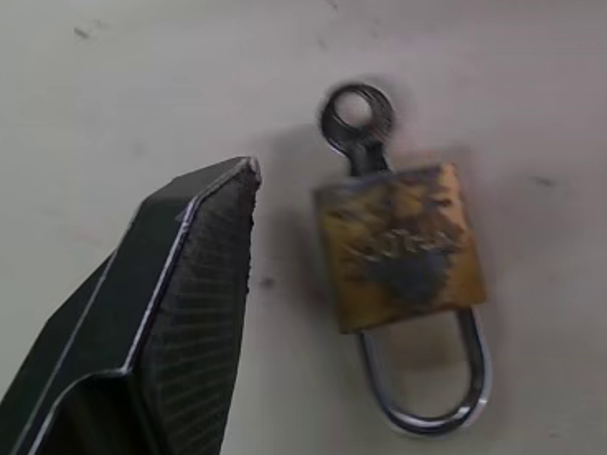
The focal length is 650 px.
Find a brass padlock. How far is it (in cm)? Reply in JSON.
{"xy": [396, 231], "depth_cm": 10.1}
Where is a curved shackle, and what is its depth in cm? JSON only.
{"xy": [360, 142], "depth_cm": 11.2}
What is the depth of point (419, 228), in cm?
10.1
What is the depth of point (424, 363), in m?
0.105
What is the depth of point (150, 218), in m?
0.072
